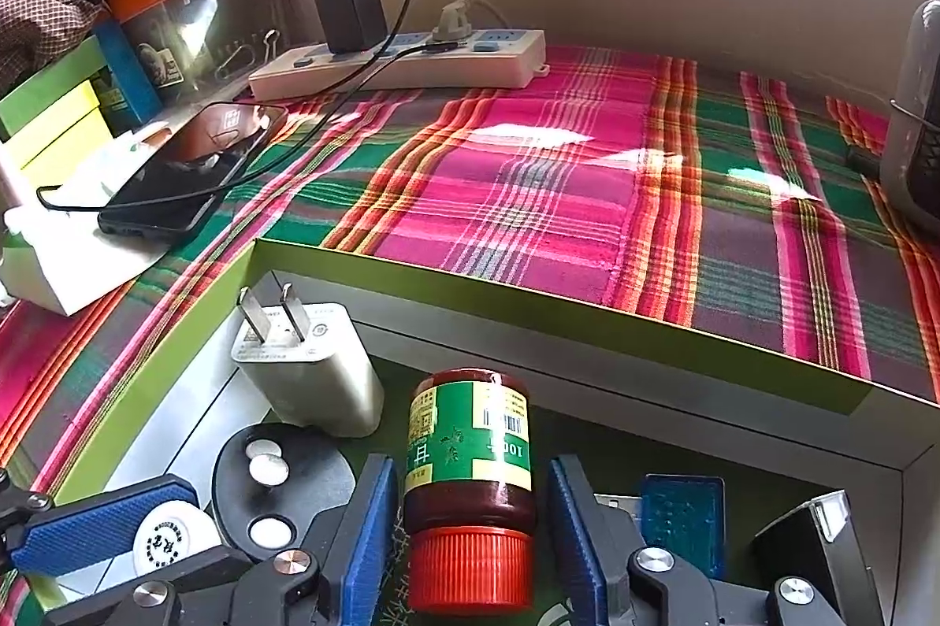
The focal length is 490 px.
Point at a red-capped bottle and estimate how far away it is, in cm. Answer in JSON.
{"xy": [468, 471], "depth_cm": 10.5}
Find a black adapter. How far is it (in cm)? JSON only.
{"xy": [350, 9], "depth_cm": 30.5}
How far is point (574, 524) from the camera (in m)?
0.090
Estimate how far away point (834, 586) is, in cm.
7.2
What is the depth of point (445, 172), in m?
0.230
